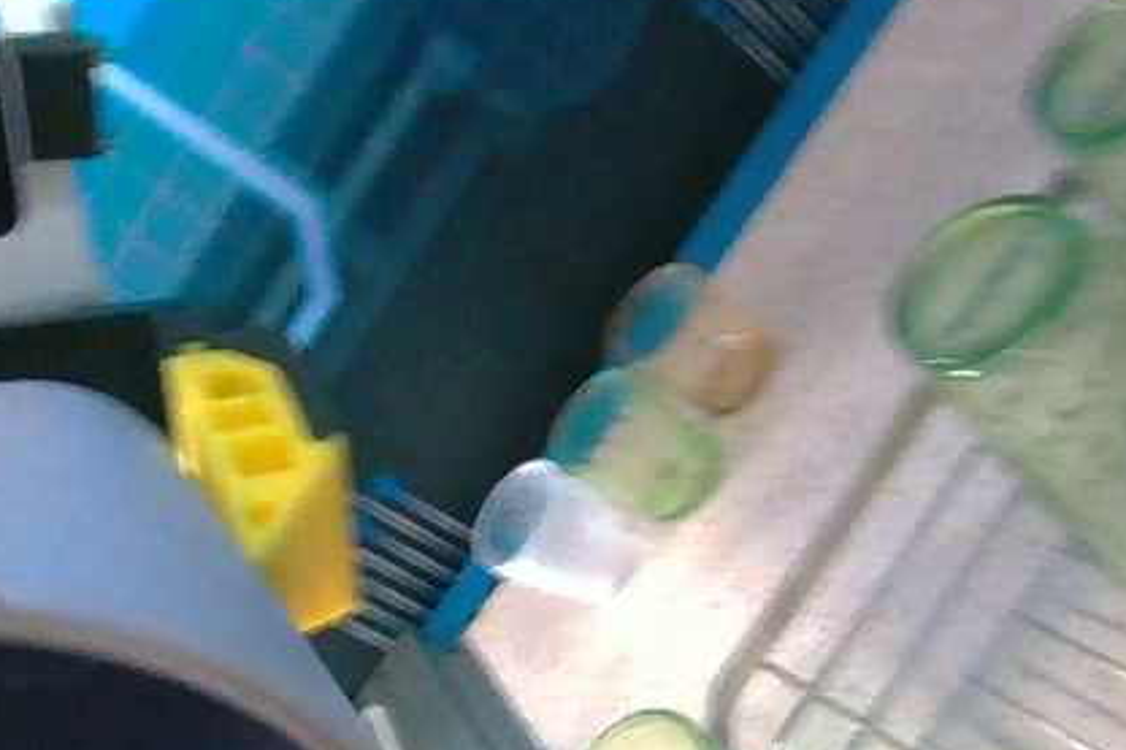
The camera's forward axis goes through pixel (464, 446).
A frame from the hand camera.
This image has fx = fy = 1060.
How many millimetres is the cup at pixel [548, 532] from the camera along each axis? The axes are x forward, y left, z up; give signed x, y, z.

(625, -49, -50)

